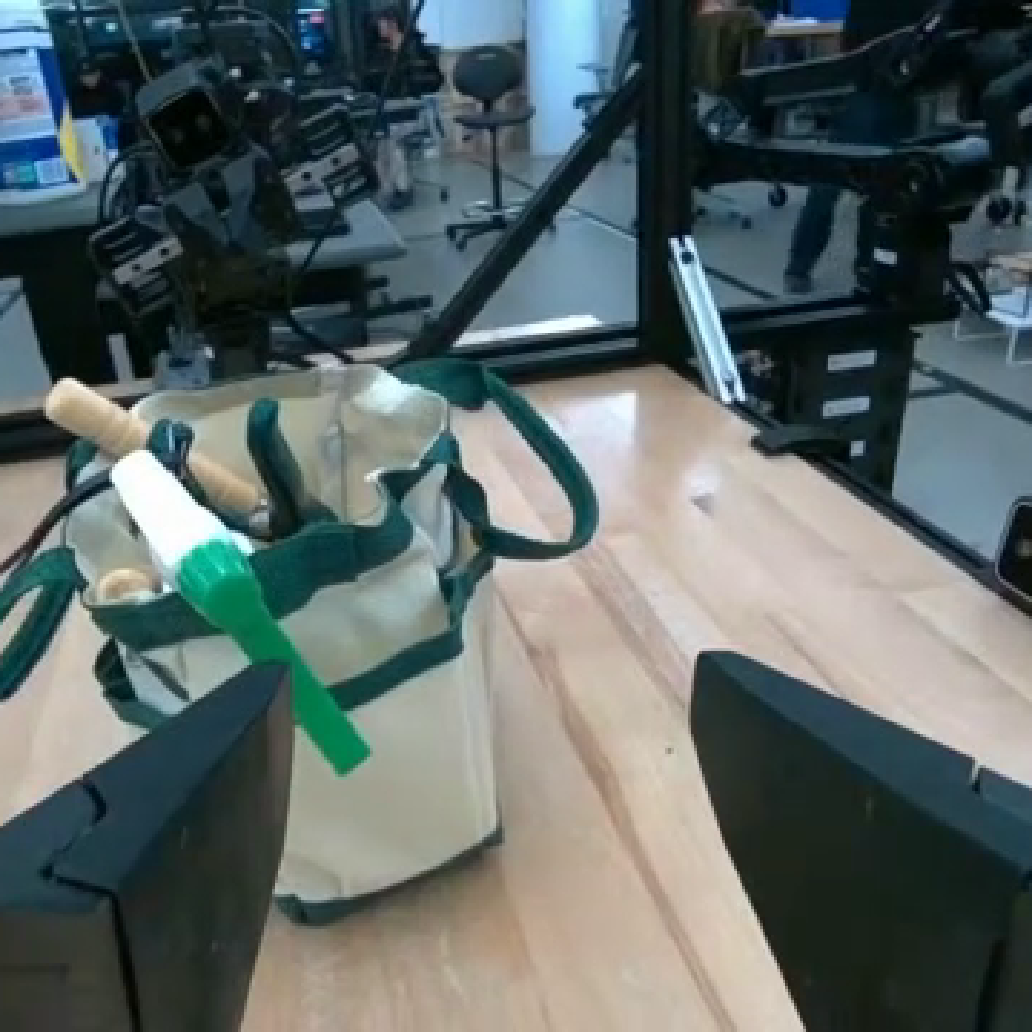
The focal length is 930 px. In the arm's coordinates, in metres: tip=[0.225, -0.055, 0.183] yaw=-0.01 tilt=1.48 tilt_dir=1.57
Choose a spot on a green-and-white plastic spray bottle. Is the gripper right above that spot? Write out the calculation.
Green-and-white plastic spray bottle: pixel (225, 586)
Where the gripper would land: below the picture
Offset right in the picture ≈ -0.051 m
Offset up in the picture ≈ 0.082 m
Picture right, in the arm's axes = (cos(yaw), sin(yaw)) = (cos(-0.01), sin(-0.01)) = (1.000, -0.010)
Picture up, in the arm's axes = (-sin(yaw), cos(yaw)) = (0.010, 1.000)
Move = offset right × picture right + offset up × picture up = -0.051 × (1.000, -0.010) + 0.082 × (0.010, 1.000) = (-0.050, 0.083) m
Goal = tip + move = (0.225, -0.055) + (-0.050, 0.083) = (0.175, 0.028) m
Distance to move = √((-0.050)² + 0.083²) = 0.097 m
Lined up (within 0.02 m)? 0.097 ≥ 0.02, so no
